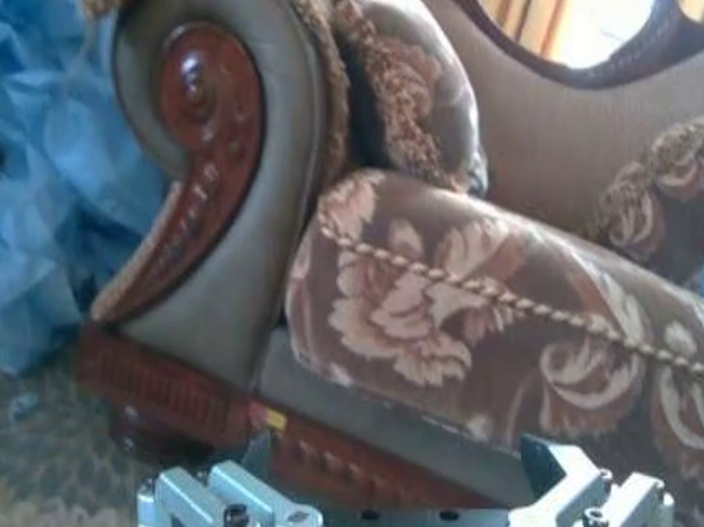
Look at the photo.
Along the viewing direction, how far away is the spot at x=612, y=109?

149.2cm

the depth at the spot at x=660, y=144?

127.6cm

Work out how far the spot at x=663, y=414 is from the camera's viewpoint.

69.0cm

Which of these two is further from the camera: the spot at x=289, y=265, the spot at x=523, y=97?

the spot at x=523, y=97

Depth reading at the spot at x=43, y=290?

91.1cm

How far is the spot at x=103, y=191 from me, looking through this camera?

102.8cm

